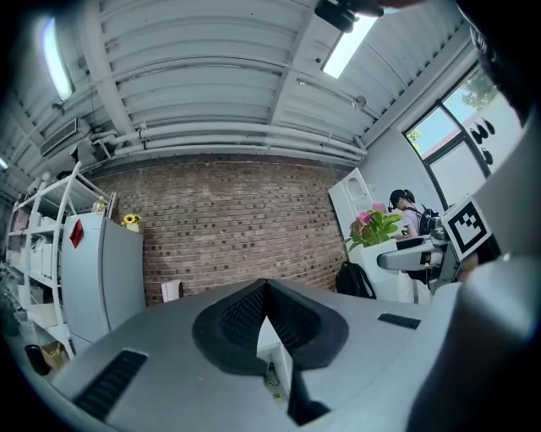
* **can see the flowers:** Yes
